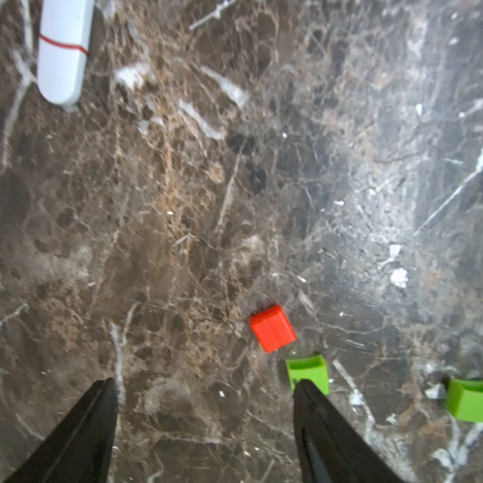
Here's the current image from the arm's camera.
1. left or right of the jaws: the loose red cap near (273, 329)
right
